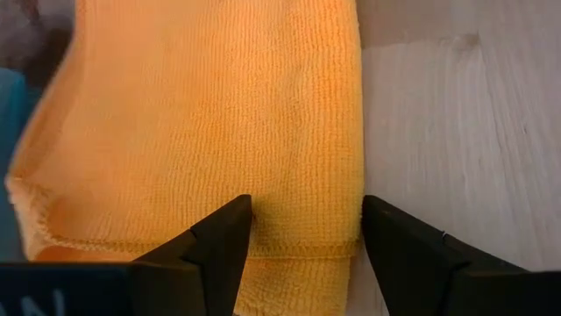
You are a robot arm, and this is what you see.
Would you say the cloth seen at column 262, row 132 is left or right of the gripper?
left
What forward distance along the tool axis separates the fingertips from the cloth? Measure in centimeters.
1.8 centimeters
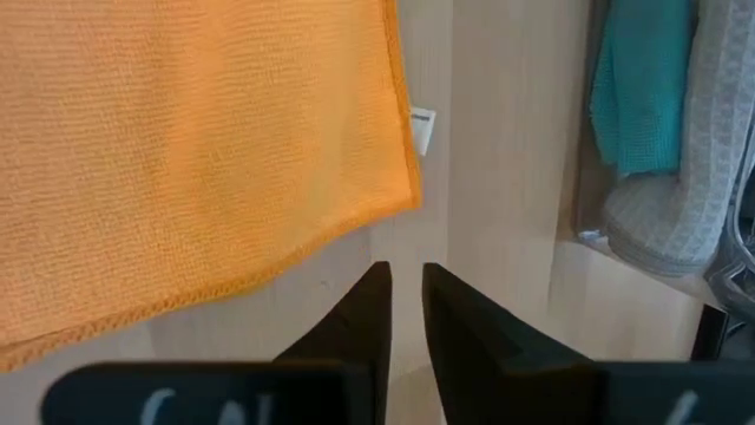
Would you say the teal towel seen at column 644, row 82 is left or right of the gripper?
right
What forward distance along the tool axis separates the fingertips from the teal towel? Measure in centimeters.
11.7 centimeters
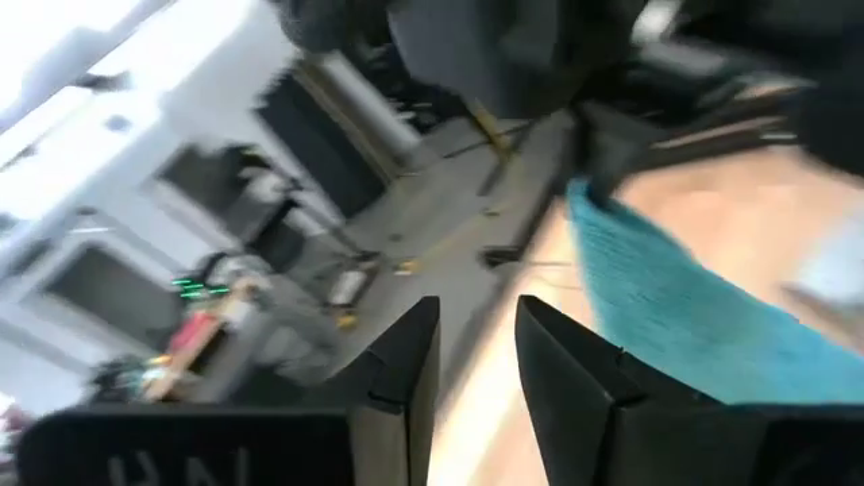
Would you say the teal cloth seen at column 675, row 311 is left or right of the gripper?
right
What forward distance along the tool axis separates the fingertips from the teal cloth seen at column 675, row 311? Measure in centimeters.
7.8 centimeters
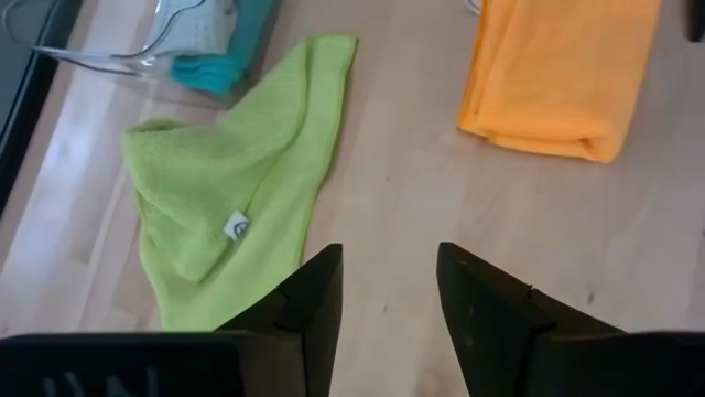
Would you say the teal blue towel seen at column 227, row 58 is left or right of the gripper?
left
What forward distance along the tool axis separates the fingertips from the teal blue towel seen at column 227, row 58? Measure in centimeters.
22.0 centimeters
